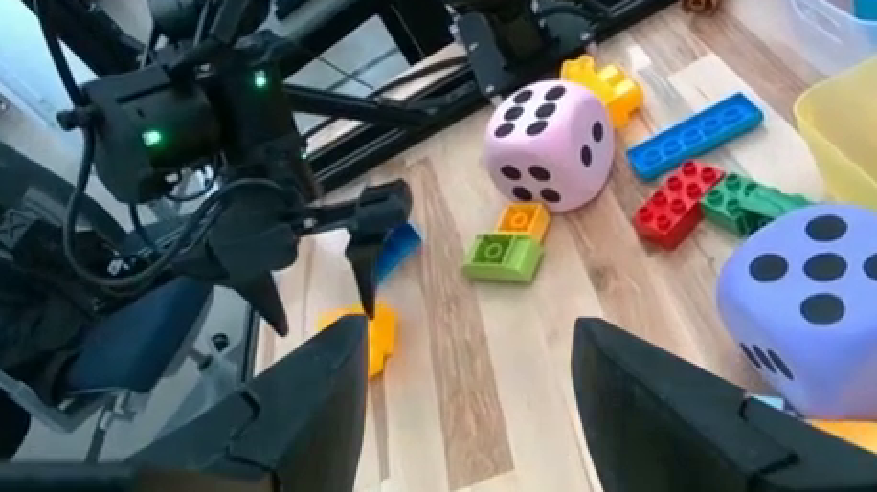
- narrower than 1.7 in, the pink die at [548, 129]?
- no
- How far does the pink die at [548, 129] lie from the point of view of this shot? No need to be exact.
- 18 in
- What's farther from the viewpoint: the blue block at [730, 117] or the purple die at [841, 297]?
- the blue block
